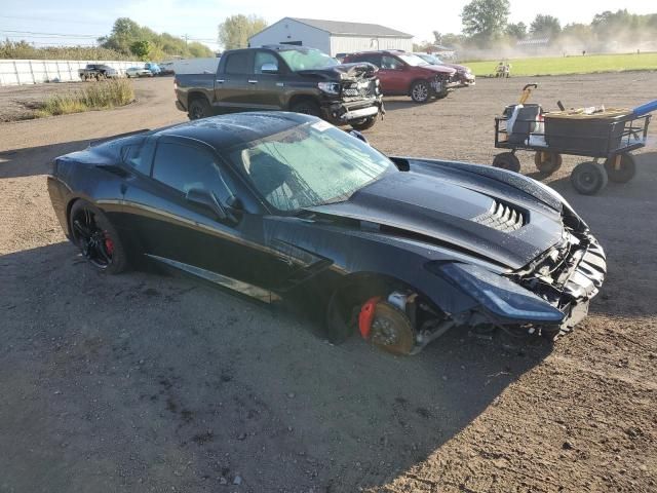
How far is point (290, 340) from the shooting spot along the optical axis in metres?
3.55

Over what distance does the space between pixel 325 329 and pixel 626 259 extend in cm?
294

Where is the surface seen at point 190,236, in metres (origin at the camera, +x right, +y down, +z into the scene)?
(-1.06, -0.07, 3.85)

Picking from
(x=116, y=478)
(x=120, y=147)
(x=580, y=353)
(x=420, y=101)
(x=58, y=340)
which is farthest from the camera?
(x=420, y=101)

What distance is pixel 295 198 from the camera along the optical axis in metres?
3.50

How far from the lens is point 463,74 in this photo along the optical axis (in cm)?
2112

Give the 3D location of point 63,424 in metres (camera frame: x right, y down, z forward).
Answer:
(-1.53, 1.03, 2.89)

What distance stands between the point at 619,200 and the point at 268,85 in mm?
7905

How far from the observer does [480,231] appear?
125 inches

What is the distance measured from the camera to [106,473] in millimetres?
2521

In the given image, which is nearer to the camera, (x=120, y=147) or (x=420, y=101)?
(x=120, y=147)

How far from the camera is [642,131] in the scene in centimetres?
679

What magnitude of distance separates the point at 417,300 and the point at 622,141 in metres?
5.26

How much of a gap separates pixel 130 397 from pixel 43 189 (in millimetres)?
6455

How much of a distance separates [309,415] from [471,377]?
1.00m

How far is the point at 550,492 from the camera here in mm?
2238

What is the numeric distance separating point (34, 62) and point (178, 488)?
52546mm

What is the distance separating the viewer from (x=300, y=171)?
12.3ft

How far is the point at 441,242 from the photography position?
2982mm

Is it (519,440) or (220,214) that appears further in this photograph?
(220,214)

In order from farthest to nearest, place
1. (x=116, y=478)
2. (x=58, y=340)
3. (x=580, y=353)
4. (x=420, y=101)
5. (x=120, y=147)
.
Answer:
(x=420, y=101)
(x=120, y=147)
(x=58, y=340)
(x=580, y=353)
(x=116, y=478)

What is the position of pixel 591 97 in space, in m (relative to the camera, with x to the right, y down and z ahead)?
(8.37, -4.75, 15.95)

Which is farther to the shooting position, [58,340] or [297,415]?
[58,340]
